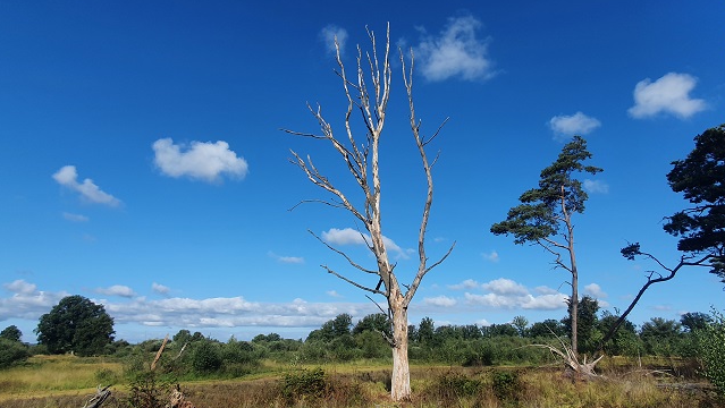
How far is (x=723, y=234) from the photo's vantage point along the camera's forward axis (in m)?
19.7

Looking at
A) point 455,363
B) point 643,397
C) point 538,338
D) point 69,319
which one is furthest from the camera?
point 69,319

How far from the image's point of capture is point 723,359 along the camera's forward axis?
8626 mm

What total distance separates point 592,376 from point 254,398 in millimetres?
11080

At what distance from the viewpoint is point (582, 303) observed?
4580 centimetres

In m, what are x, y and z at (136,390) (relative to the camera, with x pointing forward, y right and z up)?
(8.32, -4.31, -3.57)

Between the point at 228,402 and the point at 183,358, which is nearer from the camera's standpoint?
the point at 228,402

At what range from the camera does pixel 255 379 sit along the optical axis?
67.8ft

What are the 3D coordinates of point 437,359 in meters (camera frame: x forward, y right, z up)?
(30.36, 5.37, -11.15)

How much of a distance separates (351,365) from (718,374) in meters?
21.5

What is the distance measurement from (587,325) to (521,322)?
20.7 meters

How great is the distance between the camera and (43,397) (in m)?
15.4

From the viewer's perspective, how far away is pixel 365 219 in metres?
13.9

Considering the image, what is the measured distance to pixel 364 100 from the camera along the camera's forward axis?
15.3 m

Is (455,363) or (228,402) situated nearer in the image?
(228,402)

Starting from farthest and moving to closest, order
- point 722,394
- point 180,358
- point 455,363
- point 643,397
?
point 455,363 → point 180,358 → point 643,397 → point 722,394

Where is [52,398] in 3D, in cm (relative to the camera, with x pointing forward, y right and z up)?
(1449, -1022, -645)

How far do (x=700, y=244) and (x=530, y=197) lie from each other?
863 cm

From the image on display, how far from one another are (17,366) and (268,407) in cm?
2309

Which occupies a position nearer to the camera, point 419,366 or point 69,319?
point 419,366

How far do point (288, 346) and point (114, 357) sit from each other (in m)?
14.7

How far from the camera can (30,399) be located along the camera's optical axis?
1473cm

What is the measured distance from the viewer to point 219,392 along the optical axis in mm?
14732
